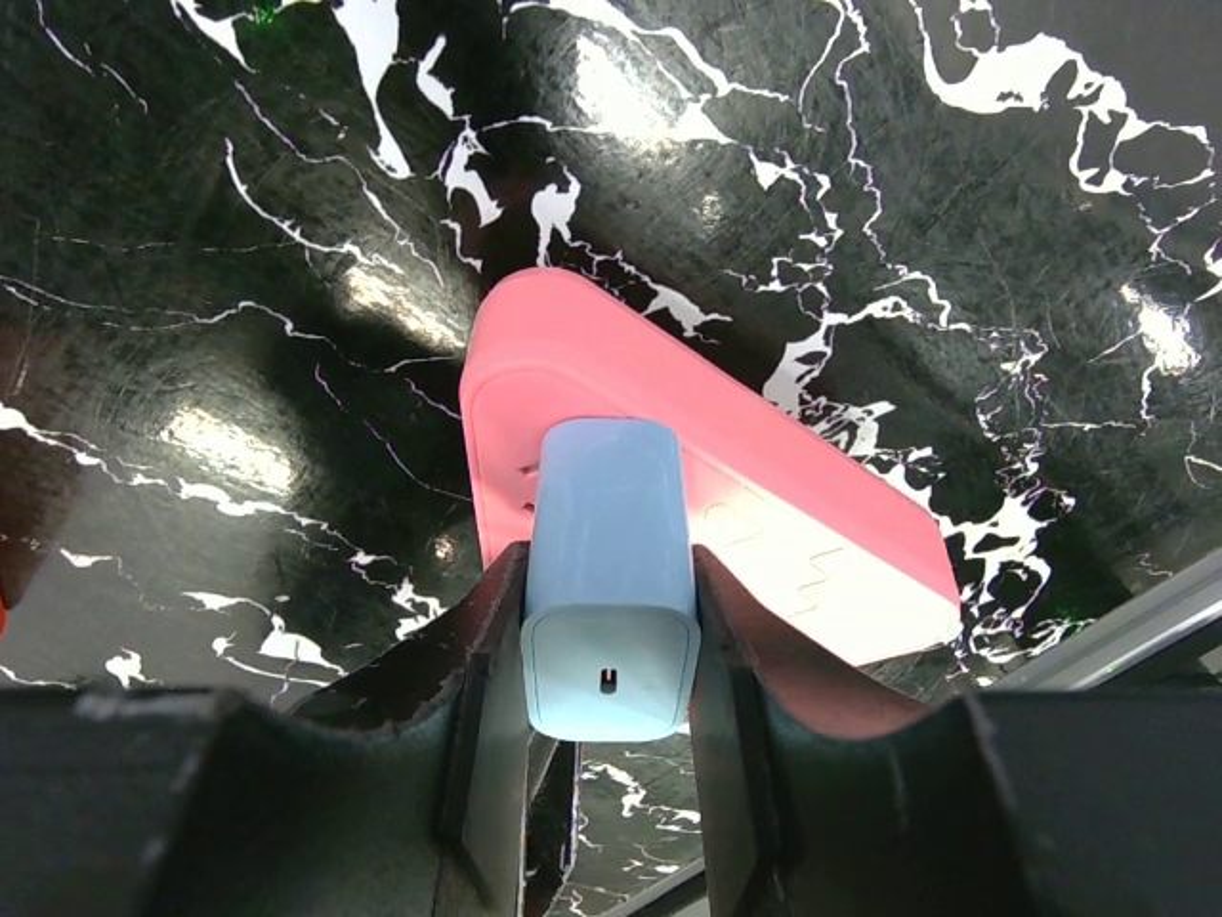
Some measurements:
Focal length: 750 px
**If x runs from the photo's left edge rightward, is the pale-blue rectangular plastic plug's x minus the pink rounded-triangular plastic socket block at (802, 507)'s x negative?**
yes

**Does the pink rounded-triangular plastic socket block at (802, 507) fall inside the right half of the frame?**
yes

